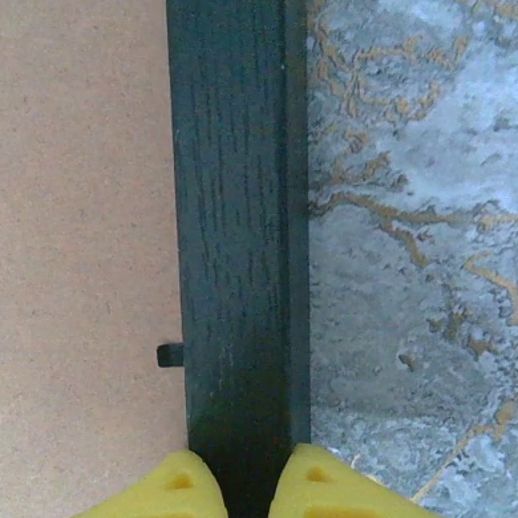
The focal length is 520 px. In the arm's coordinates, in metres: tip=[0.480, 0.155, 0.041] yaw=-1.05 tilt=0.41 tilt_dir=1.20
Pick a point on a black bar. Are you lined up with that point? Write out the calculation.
Black bar: pixel (235, 20)
Where the gripper would land: (271, 434)
Gap right in the image ≈ 0.001 m
Gap up in the image ≈ 0.078 m
Image right, in the arm's axes = (cos(yaw), sin(yaw)) = (cos(-1.05), sin(-1.05)) = (0.498, -0.867)
Image up, in the arm's axes = (-sin(yaw), cos(yaw)) = (0.867, 0.498)
Move = gap right × image right + gap up × image up = 0.001 × (0.498, -0.867) + 0.078 × (0.867, 0.498) = (0.068, 0.038) m
Goal = tip + move = (0.480, 0.155) + (0.068, 0.038) = (0.548, 0.193) m
Length of the move = √(0.068² + 0.038²) = 0.078 m
Lined up (within 0.02 m)? 0.078 ≥ 0.02, so no
